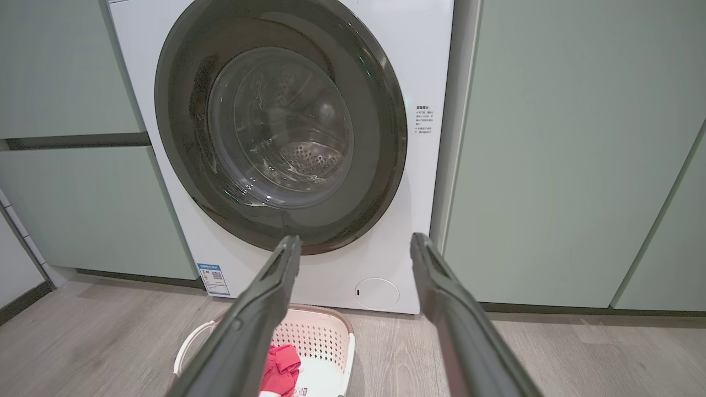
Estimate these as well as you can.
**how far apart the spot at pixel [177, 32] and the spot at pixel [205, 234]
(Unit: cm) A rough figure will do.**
43 centimetres.

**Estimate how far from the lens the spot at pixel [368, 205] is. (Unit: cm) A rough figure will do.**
50 centimetres.

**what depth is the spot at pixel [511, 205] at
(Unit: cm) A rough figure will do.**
52 centimetres.

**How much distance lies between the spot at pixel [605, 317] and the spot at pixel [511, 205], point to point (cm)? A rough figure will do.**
50 centimetres.

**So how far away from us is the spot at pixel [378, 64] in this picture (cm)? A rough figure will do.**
40 centimetres.

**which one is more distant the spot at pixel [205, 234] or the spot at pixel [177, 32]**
The spot at pixel [205, 234].

